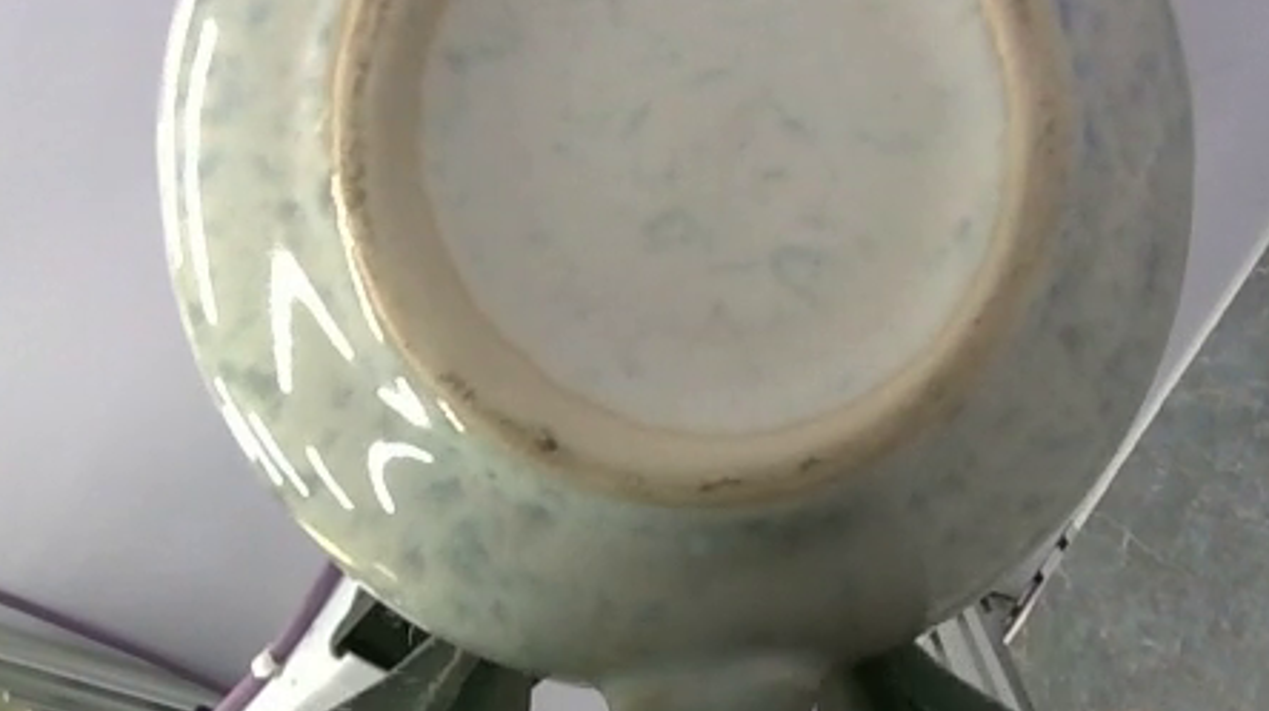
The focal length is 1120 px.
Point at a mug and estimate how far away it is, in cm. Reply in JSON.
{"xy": [678, 184], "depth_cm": 7.6}
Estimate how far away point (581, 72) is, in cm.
7.4
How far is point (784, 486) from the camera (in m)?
0.079
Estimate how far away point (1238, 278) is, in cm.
61.5
